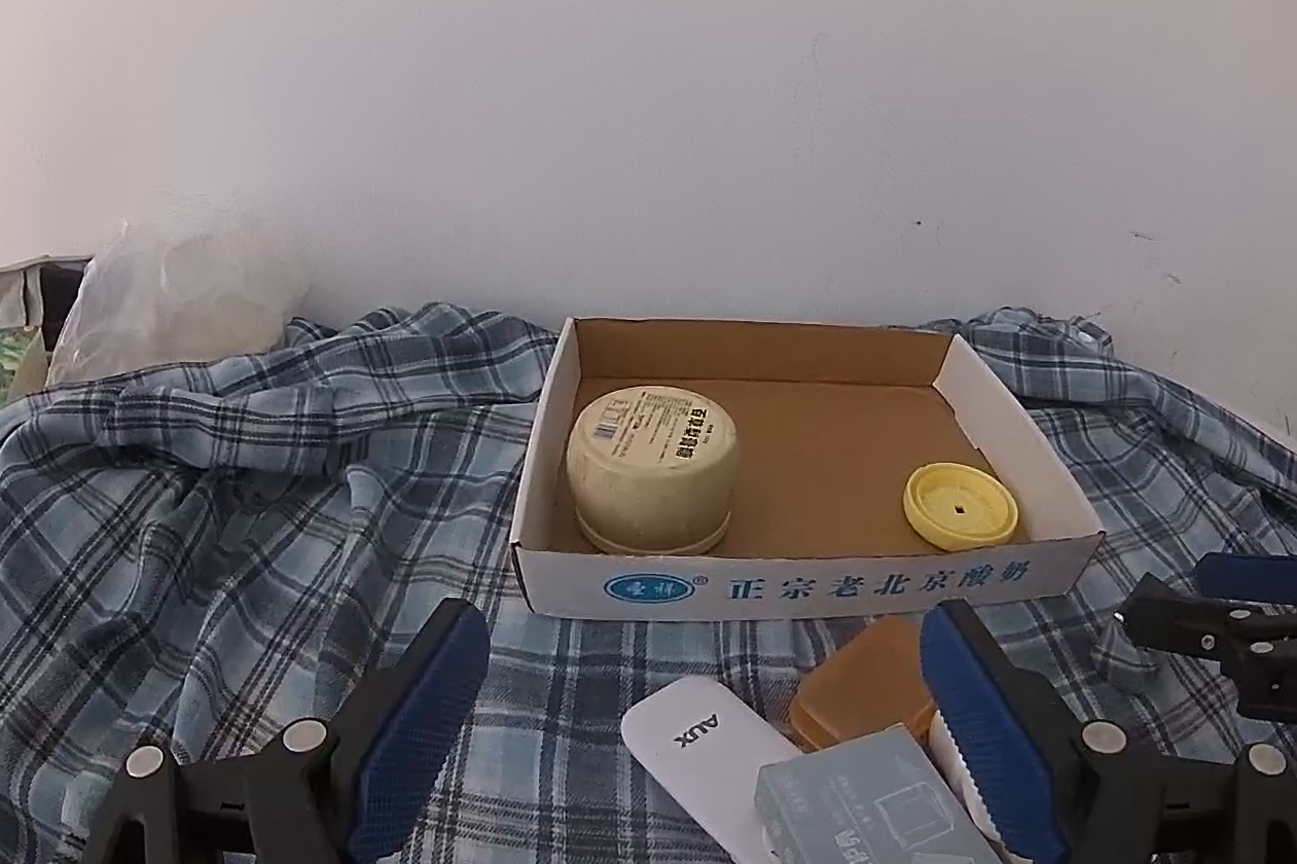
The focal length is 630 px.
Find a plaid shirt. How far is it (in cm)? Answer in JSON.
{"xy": [192, 523], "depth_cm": 21.0}
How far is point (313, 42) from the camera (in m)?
0.289
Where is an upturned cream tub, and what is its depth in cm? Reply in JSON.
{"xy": [652, 466], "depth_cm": 23.4}
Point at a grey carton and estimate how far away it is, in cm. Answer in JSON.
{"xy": [887, 847], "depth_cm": 12.5}
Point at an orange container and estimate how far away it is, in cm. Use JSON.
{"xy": [866, 692], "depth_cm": 19.0}
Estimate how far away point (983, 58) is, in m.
0.362
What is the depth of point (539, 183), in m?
0.377
